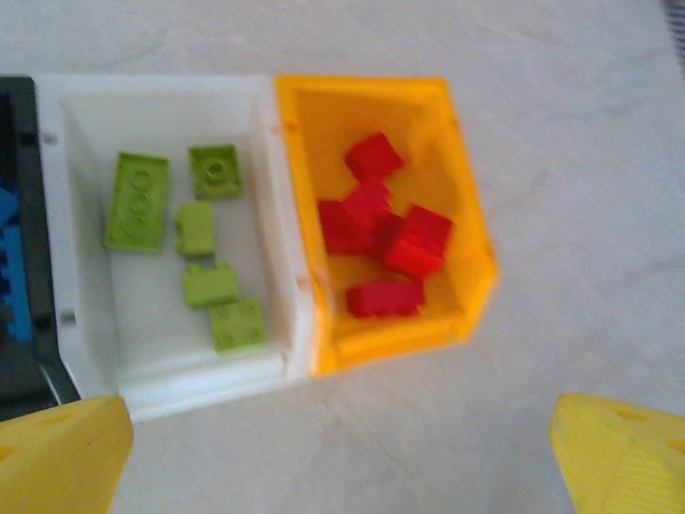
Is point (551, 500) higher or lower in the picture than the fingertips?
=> Lower.
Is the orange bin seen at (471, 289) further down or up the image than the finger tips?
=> Up.
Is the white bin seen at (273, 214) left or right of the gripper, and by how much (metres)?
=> Left 0.037 m.
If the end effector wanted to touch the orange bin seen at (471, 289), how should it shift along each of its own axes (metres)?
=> Right 0.089 m; down 0.068 m; forward 0.172 m.
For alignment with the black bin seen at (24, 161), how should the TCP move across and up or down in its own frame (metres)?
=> Left 0.149 m; up 0.027 m.
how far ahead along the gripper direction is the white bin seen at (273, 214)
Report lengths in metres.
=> ~0.162 m.
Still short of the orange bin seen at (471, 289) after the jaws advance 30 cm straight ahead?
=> No.
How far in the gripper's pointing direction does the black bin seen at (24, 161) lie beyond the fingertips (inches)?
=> ~5.1 in.
